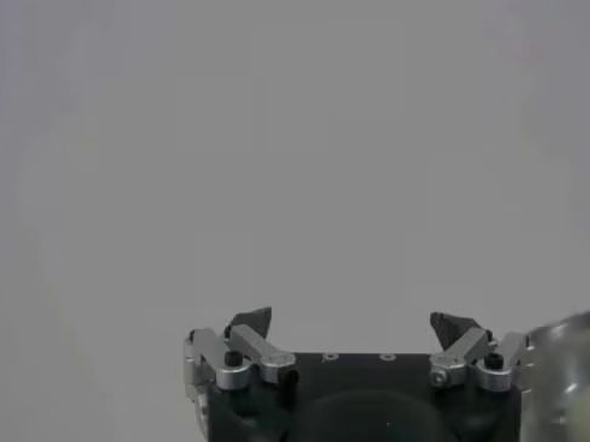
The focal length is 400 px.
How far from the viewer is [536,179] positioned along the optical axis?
0.516 meters

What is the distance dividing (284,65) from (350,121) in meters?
0.105

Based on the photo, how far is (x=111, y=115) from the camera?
1.574 feet

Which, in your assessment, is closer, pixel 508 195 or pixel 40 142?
pixel 40 142

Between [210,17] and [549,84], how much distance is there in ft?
1.453

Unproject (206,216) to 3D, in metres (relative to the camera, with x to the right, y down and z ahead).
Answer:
(-0.108, -0.005, 0.497)

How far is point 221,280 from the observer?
19.85 inches

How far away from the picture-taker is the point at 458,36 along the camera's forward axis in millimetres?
486

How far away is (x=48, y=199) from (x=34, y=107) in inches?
4.13

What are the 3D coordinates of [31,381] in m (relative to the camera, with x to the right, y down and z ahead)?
(-0.309, 0.190, 0.492)

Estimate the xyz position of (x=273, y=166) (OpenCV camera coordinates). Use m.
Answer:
(-0.026, -0.068, 0.497)

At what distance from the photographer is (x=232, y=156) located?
49.3cm

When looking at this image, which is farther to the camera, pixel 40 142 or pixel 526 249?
pixel 526 249

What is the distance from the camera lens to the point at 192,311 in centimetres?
50.4

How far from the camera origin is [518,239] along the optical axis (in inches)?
20.58

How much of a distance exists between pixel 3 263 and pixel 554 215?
0.701 m

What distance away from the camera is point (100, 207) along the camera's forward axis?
19.16 inches

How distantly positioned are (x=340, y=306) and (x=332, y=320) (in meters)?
0.021

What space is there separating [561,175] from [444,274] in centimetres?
21.6

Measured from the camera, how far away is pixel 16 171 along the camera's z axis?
476 mm
